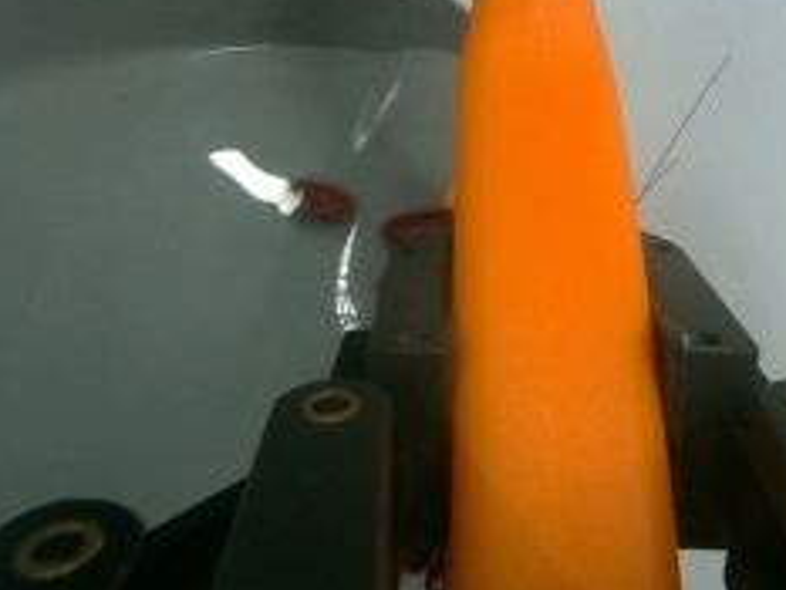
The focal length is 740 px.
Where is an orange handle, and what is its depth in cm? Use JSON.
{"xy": [561, 500], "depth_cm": 7.2}
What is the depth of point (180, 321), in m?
0.15
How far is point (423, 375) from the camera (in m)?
0.08
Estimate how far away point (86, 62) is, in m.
0.18
